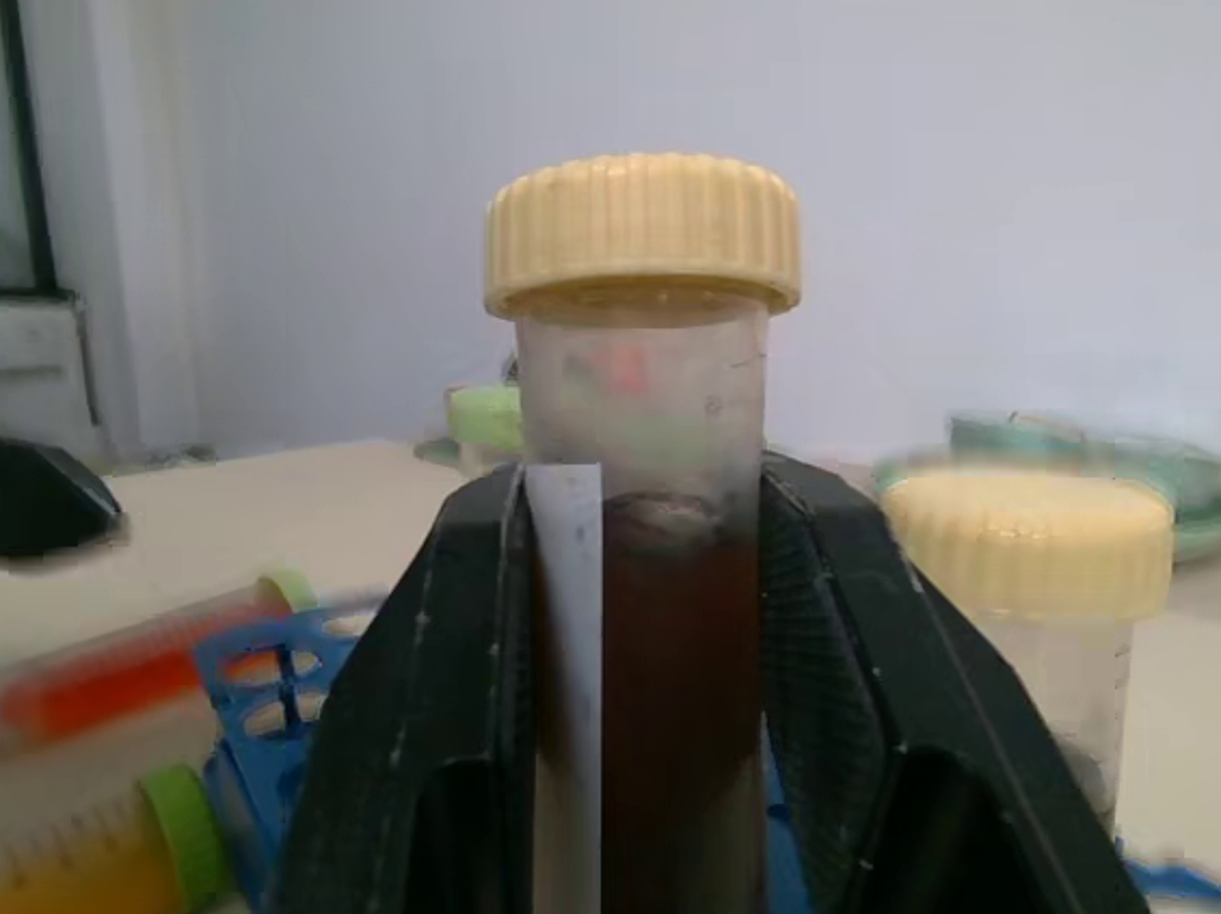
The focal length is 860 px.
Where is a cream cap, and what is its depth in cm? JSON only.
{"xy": [612, 217], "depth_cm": 7.2}
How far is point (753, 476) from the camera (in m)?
0.084
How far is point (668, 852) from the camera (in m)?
0.081
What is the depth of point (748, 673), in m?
0.084
